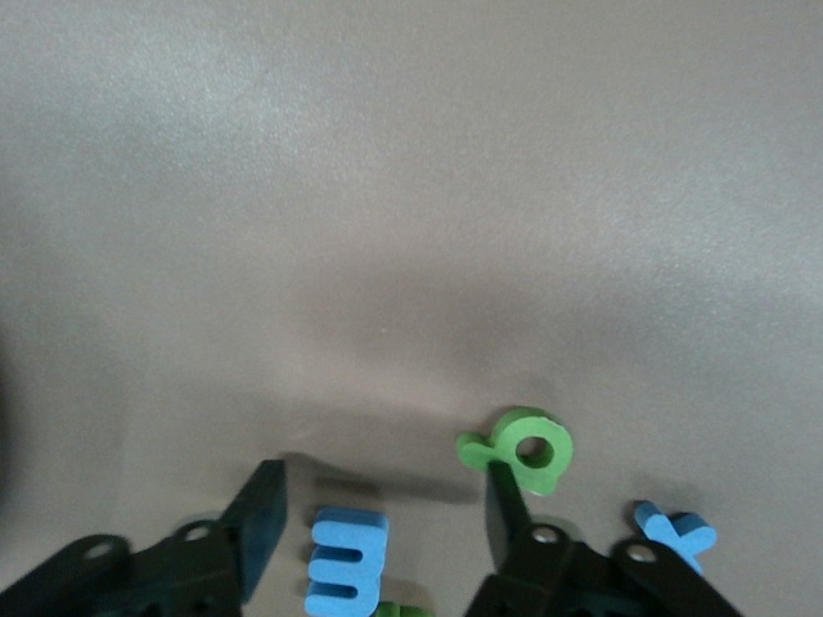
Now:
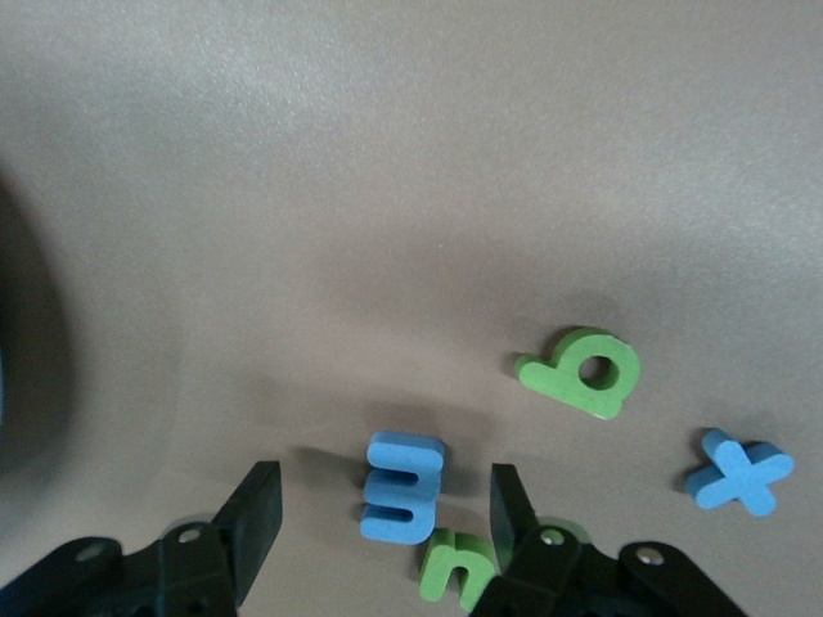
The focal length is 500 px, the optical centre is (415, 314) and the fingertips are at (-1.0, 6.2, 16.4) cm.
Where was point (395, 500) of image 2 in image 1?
[339, 576]
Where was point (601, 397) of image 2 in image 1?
[537, 475]
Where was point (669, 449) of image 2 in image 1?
[604, 521]
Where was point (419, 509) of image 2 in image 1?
[364, 585]
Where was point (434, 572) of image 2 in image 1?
out of view
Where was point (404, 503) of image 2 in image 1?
[349, 579]
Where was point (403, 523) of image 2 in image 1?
[347, 600]
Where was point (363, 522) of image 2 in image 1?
[308, 599]
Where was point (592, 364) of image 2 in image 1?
[528, 443]
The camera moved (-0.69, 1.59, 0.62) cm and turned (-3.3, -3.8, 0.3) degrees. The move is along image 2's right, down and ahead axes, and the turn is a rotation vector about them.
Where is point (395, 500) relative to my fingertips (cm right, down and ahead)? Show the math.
In image 1: (339, 576)
Lens distortion: small
Without the rotation = (339, 576) rotated by (3.3, 3.8, -0.3) degrees = (376, 539)
Disparity in y = 539 - 500 = 39 px
Pixels from centre = 539 - 314 = 225 px
Depth = (focal length · move down - pixels from centre · move ahead) / disparity = (500 · 1.59 - 225 · 0.62) / 39 = (795 - 139.5) / 39 = 655.5 / 39 = 16.8 cm
Right of the camera = (x - centre x) · depth / focal length = (395 - 415) · 16.8 / 500 = -0.7 cm
Down from the camera = (y - centre y) · depth / focal length = (500 - 314) · 16.8 / 500 = 6.2 cm
From the fingertips = (right, down, depth) - fingertips = (-0.7, 6.2, 16.8) - (-1.0, 6.2, 16.4) = (0.3, 0.0, 0.4) cm
Between the fingers? yes
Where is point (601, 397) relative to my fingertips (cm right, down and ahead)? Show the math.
In image 1: (537, 475)
Lens distortion: small
Without the rotation = (537, 475) rotated by (3.3, 3.8, -0.3) degrees = (571, 446)
Disparity in y = 446 - 397 = 49 px
Pixels from centre = 446 - 314 = 132 px
Depth = (focal length · move down - pixels from centre · move ahead) / disparity = (500 · 1.59 - 132 · 0.62) / 49 = (795 - 81.84) / 49 = 713.16 / 49 = 14.6 cm
Right of the camera = (x - centre x) · depth / focal length = (601 - 415) · 14.6 / 500 = 5.4 cm
Down from the camera = (y - centre y) · depth / focal length = (397 - 314) · 14.6 / 500 = 2.4 cm
From the fingertips = (right, down, depth) - fingertips = (5.4, 2.4, 14.6) - (-1.0, 6.2, 16.4) = (6.4, -3.8, -1.8) cm
Between the fingers? no
